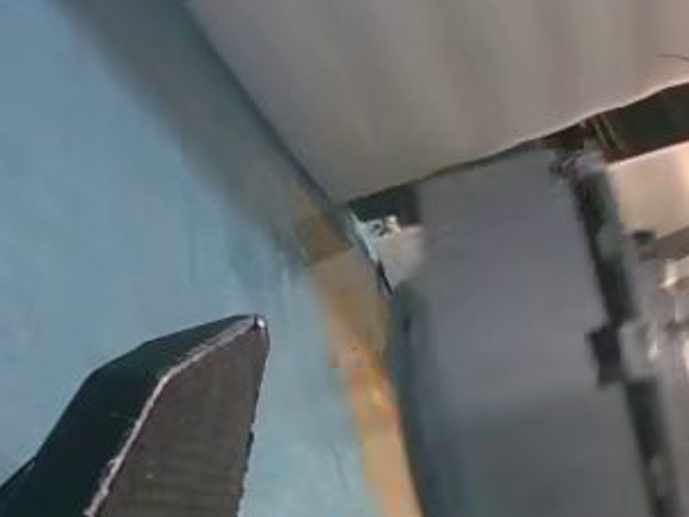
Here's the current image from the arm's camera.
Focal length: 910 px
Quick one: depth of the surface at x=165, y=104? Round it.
About 59 cm
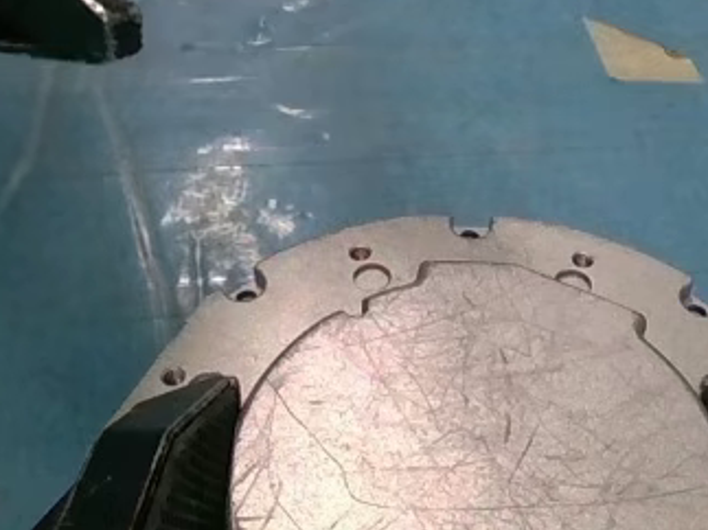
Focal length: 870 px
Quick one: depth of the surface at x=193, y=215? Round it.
About 18 cm
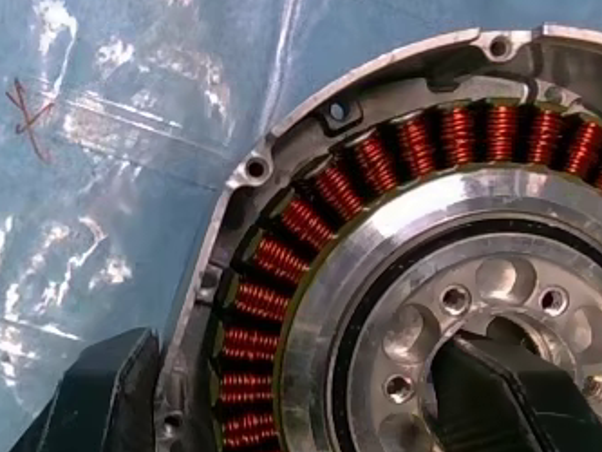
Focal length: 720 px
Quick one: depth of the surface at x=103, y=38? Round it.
About 11 cm
